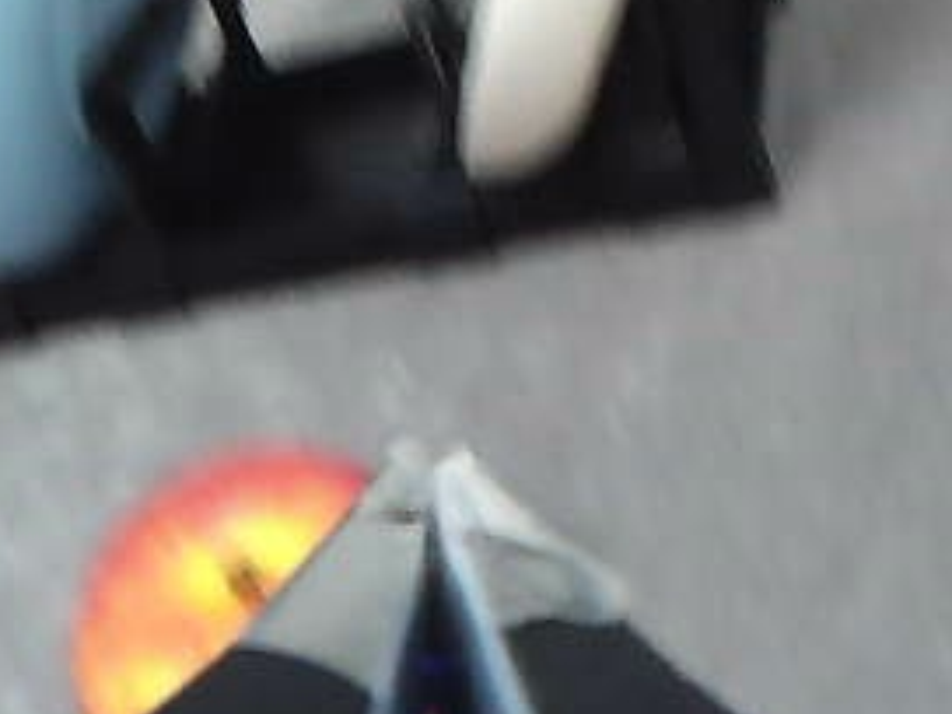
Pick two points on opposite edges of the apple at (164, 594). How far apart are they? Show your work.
Real size ≈ 5.8 cm
Edge pixels: (74, 685), (309, 450)
Size in the image = √((309 − 74)² + (685 − 450)²) = 332 px
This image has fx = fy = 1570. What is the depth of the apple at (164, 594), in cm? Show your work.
Depth = focal length × real size ÷ size in the image = 1570 × 5.8 ÷ 332 = 27.4 cm
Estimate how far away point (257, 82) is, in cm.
53.4
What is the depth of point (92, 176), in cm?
45.0
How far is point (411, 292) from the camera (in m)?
0.43
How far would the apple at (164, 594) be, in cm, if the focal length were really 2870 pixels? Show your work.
Depth = focal length × real size ÷ size in the image = 2870 × 5.8 ÷ 332 = 50.1 cm
